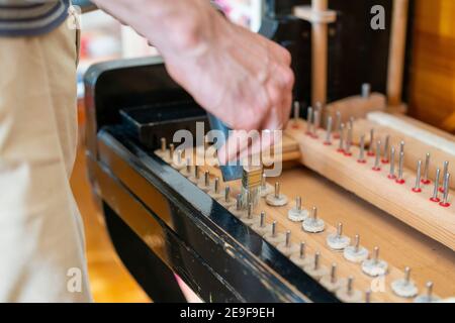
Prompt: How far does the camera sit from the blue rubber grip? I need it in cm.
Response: 98.7

